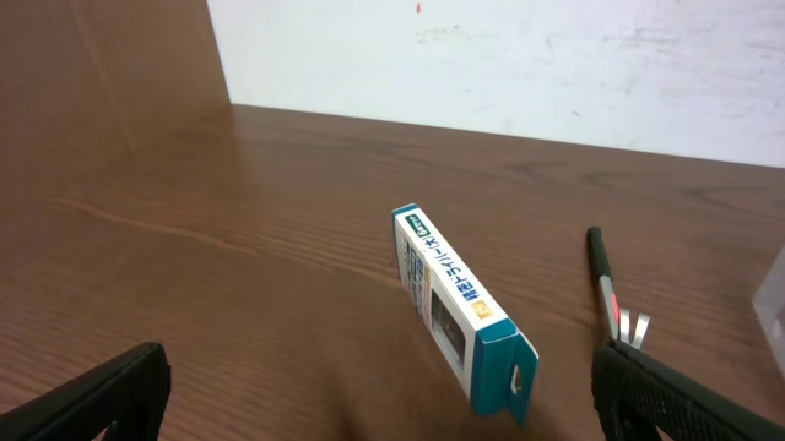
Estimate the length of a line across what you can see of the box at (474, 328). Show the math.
Real size ≈ 15.8 cm
Endpoints: (405, 205), (524, 415)
Size in pixels = √((524 − 405)² + (415 − 205)²) = 241 px
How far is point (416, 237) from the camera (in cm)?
27.5
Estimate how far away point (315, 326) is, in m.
0.309
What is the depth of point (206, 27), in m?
0.649
